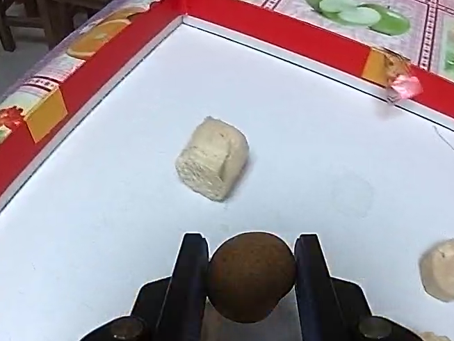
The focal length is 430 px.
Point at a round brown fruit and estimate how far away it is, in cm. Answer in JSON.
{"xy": [253, 268], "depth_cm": 10.8}
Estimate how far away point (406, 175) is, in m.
0.213
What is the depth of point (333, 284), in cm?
9.5
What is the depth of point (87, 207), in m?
0.183
